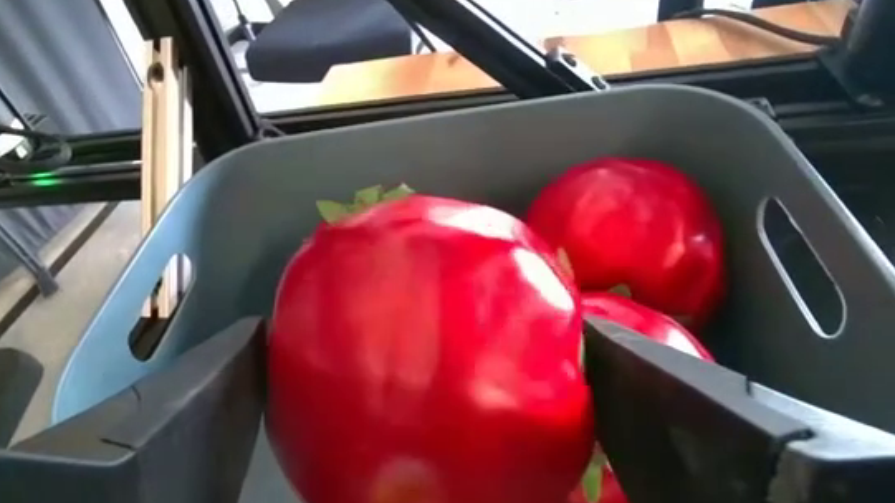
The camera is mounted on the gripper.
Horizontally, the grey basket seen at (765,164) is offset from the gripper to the right.
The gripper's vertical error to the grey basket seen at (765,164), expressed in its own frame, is 2.6 centimetres up.
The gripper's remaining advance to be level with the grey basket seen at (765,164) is 5.0 centimetres.
